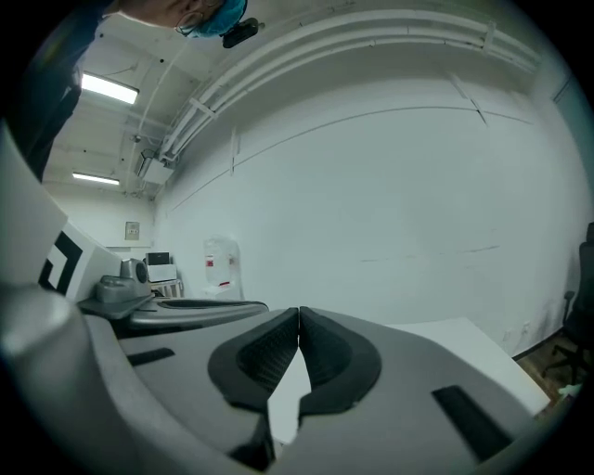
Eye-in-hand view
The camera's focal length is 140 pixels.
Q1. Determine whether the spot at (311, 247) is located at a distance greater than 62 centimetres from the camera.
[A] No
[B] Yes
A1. B

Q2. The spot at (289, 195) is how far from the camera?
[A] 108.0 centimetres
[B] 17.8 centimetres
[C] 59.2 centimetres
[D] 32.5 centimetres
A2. A

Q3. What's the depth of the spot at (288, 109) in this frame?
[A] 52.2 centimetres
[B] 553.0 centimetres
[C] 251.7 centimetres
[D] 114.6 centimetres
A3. D

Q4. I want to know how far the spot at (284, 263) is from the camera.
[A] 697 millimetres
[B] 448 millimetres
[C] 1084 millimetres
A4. C

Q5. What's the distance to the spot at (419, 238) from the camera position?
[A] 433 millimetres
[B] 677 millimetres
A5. B

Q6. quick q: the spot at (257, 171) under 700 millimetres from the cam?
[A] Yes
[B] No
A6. B

